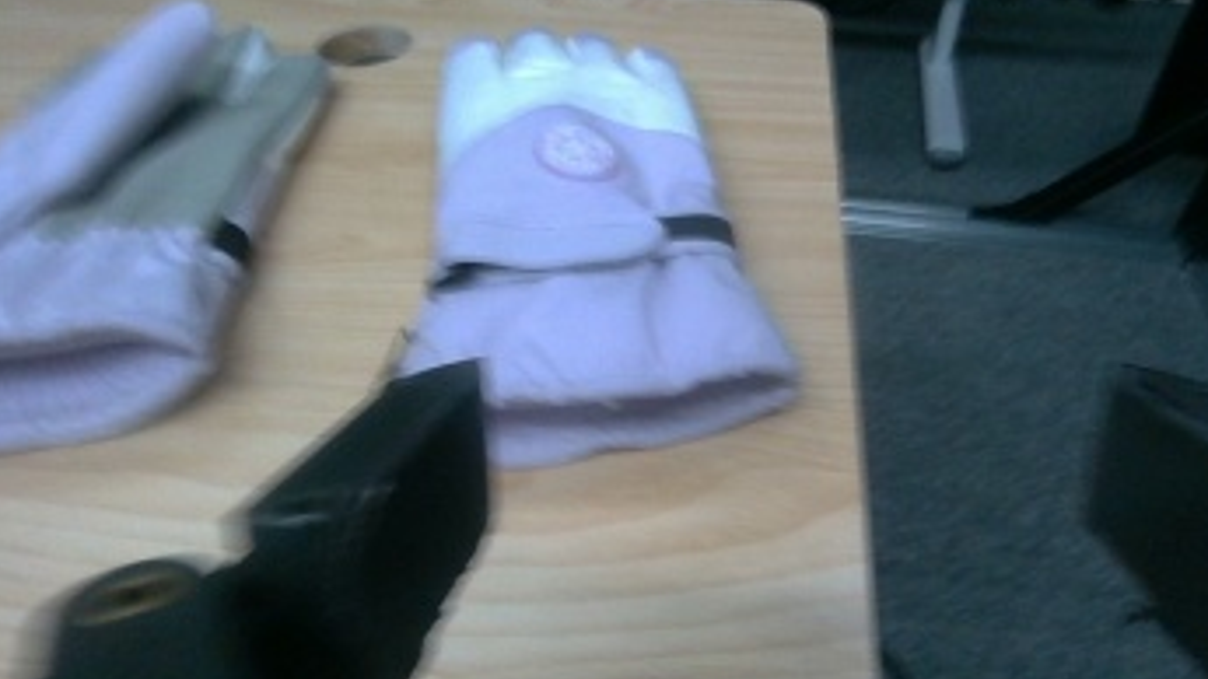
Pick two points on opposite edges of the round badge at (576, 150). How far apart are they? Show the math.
Real size ≈ 2.7 cm
Endpoints: (537, 150), (614, 150)
Apparent size = 614 - 537 = 77 px
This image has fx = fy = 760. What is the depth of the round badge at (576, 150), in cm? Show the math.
Distance from the camera = focal length × real size / apparent size = 760 × 2.7 / 77 = 26.6 cm
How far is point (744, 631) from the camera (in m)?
0.192
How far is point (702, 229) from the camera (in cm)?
25.2
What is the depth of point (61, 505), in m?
0.214
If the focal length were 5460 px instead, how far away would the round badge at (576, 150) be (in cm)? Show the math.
Distance from the camera = focal length × real size / apparent size = 5460 × 2.7 / 77 = 191.5 cm
